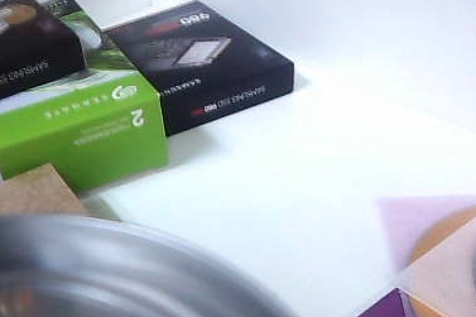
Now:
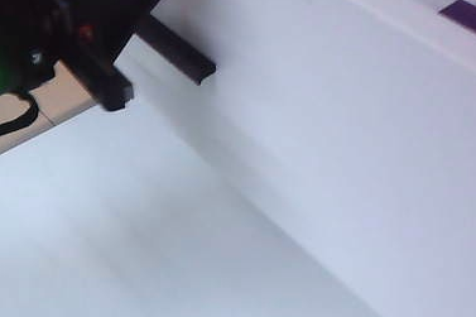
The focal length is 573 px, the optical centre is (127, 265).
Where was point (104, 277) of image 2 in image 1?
out of view
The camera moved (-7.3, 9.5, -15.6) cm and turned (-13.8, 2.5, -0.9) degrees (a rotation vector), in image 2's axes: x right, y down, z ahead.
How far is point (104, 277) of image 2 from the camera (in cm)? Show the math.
In image 1: out of view, so can't triangulate
Depth ≈ 54.1 cm
